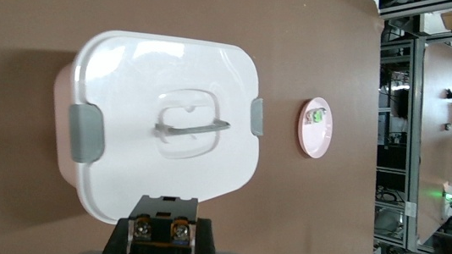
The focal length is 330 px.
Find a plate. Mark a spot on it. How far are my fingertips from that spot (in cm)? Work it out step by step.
Where the fingertips would meet: at (163, 248), depth ≈ 16.4 cm
Plate: at (315, 124), depth ≈ 97.4 cm
Forward = object depth - fingertip depth = 97.4 - 16.4 = 81.0 cm
Right of the fingertips ≈ 40.1 cm
Down from the fingertips ≈ -6.2 cm
Straight-line distance = √(forward² + right² + down²) = √(81.0² + 40.1² + (-6.2)²) = 90.6 cm
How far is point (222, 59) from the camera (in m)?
0.50
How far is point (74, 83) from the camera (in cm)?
36.1
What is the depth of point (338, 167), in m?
1.12
